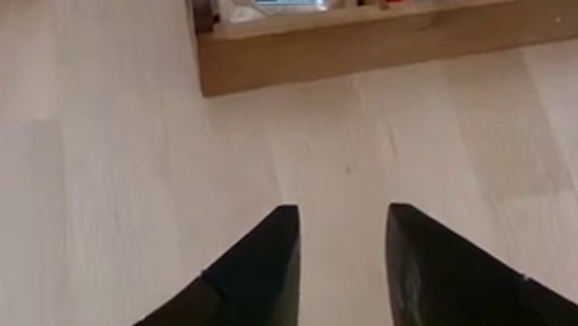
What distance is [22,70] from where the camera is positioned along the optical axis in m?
0.274

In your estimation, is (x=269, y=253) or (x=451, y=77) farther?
(x=451, y=77)

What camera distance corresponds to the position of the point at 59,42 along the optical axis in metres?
0.281

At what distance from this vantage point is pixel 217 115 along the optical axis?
275 mm

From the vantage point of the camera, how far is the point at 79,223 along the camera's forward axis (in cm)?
25.2

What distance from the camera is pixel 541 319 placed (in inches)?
2.53

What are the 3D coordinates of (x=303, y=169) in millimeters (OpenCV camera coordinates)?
(7, 3, 270)

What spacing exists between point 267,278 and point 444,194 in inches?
8.35

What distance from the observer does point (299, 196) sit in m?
0.265

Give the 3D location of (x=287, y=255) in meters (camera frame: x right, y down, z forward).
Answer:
(0.000, 0.013, 0.082)

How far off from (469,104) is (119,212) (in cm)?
17.6

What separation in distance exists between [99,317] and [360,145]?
0.451ft

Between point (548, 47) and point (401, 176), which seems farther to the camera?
point (548, 47)

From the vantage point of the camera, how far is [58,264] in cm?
24.6

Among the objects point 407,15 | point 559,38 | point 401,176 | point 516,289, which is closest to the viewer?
point 516,289

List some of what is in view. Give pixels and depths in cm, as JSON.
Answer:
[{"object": "long wooden tray", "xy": [432, 27], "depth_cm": 26.6}]

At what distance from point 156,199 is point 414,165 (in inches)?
4.74

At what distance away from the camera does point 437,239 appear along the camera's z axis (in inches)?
3.51
